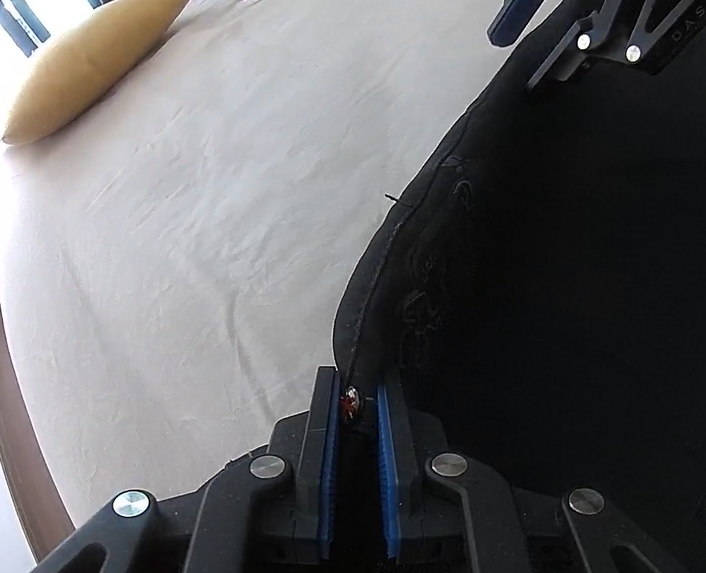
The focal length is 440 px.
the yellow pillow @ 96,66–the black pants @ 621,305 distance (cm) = 70.5
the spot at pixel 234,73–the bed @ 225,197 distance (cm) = 21.2
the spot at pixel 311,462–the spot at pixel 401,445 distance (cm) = 1.8
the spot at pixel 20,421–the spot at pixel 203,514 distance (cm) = 148.9
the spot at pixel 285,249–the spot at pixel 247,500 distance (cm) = 22.2
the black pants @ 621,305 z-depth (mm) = 156
